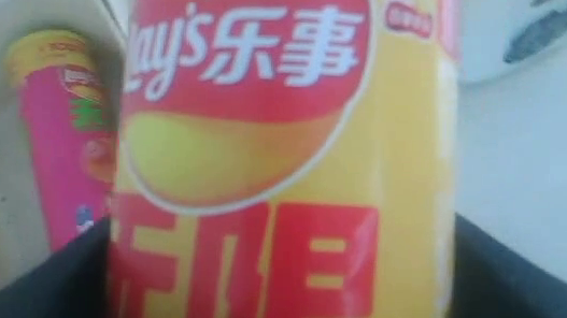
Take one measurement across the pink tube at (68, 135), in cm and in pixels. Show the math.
Real span ≈ 5.3 cm
Edges: (31, 144), (107, 127)
Span in the image = √((107 - 31)² + (144 - 127)²) = 78 px
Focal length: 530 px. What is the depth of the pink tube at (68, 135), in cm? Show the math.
Distance = focal length · real span / span in the image = 530 · 5.3 / 78 = 36.0 cm
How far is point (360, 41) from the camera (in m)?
0.079
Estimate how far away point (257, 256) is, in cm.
7.2
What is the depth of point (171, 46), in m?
0.082
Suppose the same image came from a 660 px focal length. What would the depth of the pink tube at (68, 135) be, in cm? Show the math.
Distance = focal length · real span / span in the image = 660 · 5.3 / 78 = 44.8 cm
